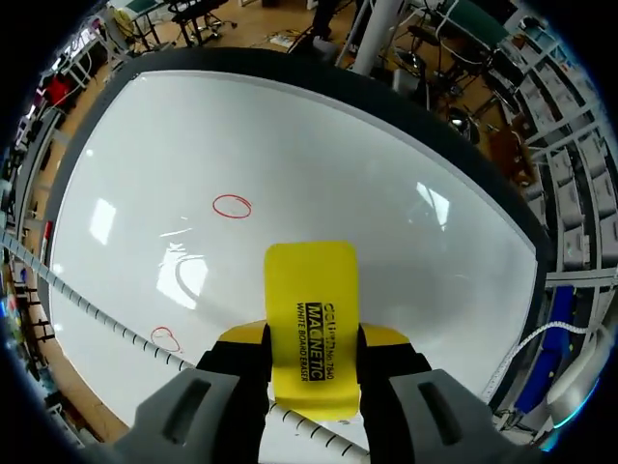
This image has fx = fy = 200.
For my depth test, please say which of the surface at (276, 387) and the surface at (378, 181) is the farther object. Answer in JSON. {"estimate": "surface at (378, 181)"}
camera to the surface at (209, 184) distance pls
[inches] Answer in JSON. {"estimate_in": 7}
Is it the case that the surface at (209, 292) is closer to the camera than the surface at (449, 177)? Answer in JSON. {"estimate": true}
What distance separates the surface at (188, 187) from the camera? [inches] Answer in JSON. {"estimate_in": 7}
